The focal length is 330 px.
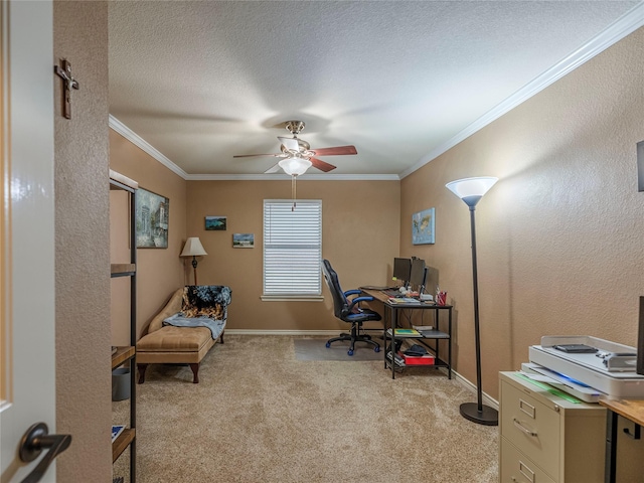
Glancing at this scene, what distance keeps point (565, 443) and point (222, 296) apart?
3.75m

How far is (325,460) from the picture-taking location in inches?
79.4

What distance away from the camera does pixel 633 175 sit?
1618mm

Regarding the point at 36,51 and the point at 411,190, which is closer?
the point at 36,51

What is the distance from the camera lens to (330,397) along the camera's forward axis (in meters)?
2.86

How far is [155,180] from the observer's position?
3895 mm

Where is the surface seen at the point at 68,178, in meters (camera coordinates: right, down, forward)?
(-0.70, -0.18, 0.91)

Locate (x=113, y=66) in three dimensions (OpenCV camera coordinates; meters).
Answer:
(-1.30, -1.08, 2.03)

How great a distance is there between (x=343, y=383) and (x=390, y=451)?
108 centimetres

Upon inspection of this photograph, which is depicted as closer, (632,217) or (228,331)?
(632,217)

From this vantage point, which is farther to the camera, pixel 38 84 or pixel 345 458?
pixel 345 458

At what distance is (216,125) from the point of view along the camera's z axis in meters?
3.00

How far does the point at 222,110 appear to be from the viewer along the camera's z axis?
2.67 m

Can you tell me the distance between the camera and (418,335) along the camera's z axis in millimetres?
3316

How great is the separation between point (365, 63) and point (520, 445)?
225 cm

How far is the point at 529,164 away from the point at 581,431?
1.70 m

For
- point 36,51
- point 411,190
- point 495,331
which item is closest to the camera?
point 36,51

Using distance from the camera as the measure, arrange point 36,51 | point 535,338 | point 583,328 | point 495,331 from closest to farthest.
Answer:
1. point 36,51
2. point 583,328
3. point 535,338
4. point 495,331

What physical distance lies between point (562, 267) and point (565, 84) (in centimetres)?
114

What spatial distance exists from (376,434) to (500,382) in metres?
0.99

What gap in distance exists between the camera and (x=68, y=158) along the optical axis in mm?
910

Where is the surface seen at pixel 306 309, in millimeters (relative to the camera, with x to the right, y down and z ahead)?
(-241, 1048, 5035)

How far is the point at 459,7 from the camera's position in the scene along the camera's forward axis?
1.57 meters
